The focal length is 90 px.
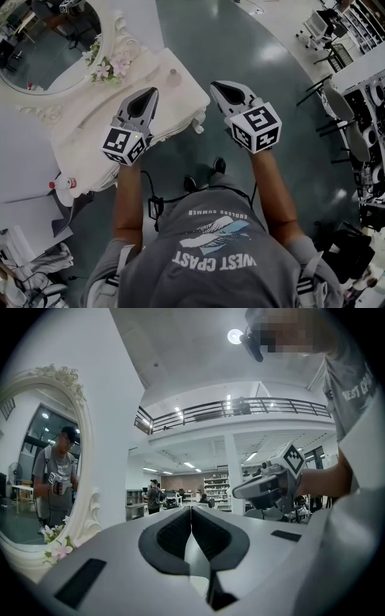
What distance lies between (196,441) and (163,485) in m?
4.092

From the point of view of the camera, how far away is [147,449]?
273.1 cm

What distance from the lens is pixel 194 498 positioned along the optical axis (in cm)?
516.9

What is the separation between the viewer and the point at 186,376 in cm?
288.6

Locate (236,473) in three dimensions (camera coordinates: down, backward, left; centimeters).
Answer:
(27.0, -183.7, -98.7)

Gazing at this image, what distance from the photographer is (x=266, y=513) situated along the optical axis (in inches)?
45.87

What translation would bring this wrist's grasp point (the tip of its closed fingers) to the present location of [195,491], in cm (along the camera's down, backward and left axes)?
(179.0, -509.5, -26.8)

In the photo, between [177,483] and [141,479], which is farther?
[177,483]

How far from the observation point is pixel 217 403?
2.562 meters

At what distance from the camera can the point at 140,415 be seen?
2.657m

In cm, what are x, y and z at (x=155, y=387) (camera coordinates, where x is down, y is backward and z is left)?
(-329.8, -328.9, 160.4)

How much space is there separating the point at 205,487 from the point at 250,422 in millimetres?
4243

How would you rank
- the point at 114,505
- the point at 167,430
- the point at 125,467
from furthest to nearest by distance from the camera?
the point at 167,430
the point at 125,467
the point at 114,505

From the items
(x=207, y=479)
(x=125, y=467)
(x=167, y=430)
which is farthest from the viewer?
(x=207, y=479)

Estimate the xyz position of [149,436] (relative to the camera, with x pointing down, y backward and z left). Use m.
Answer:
(-0.777, -2.697, 1.347)

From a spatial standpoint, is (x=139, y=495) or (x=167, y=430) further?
(x=139, y=495)

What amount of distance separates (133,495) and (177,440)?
2.790 meters

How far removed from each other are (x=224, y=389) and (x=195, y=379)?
1.741 metres

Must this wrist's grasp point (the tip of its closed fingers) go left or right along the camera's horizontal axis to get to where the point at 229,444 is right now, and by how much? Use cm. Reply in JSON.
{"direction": "right", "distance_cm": 90.3}

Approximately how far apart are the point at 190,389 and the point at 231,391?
2252mm

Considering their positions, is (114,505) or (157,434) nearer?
(114,505)

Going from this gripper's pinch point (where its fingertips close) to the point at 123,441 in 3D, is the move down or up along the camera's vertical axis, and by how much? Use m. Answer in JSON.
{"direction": "up", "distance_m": 0.164}

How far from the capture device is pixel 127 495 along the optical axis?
279.8cm

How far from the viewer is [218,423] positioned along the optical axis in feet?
6.930

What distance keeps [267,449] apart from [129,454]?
18.580ft

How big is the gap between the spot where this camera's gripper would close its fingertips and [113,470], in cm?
49.0

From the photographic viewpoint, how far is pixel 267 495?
0.537 ft
